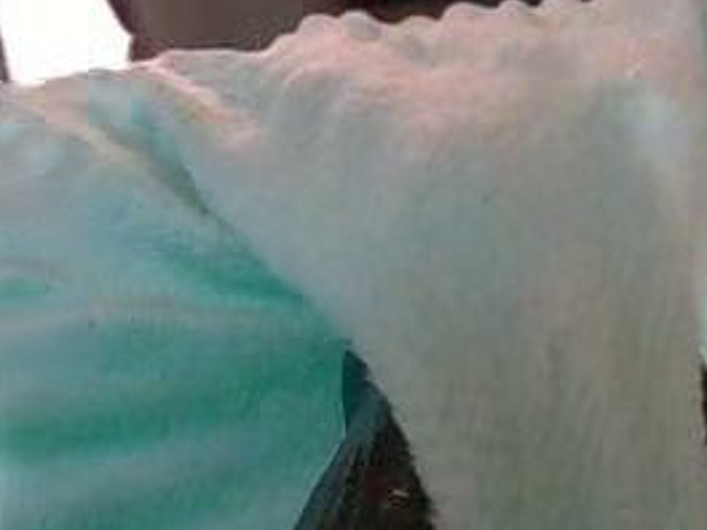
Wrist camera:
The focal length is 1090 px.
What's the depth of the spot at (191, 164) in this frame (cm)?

Approximately 11.5 cm

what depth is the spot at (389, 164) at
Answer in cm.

Approximately 8.2 cm

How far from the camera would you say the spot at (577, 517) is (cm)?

Approximately 6.4 cm

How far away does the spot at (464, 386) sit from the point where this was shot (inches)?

Approximately 2.6 in

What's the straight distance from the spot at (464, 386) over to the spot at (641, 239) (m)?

Approximately 0.017 m

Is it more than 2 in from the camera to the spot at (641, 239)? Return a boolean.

True

